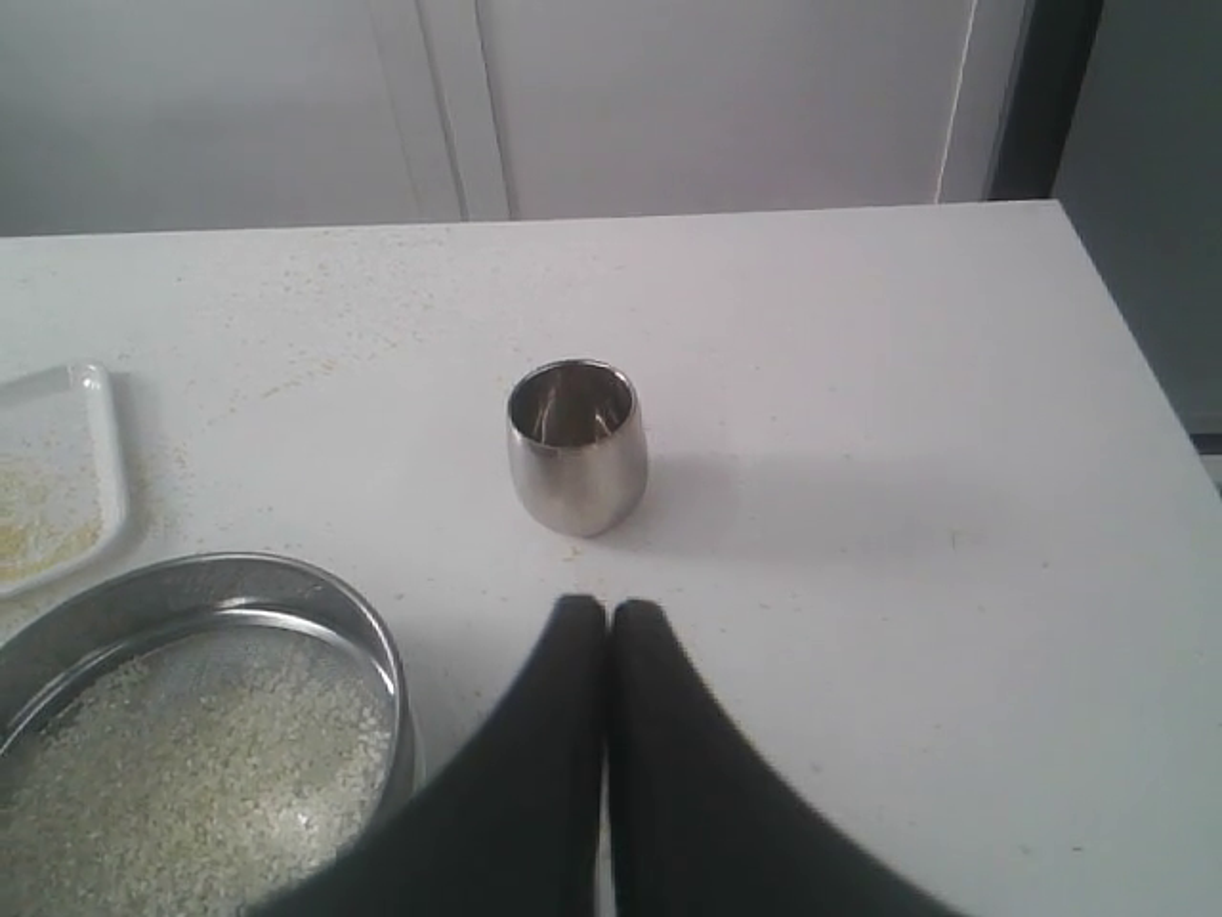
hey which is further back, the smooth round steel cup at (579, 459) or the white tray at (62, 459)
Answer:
white tray
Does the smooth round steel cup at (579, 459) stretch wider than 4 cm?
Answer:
Yep
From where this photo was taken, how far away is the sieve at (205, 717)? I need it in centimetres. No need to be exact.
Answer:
45
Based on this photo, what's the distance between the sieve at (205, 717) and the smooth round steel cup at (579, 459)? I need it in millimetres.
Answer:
215
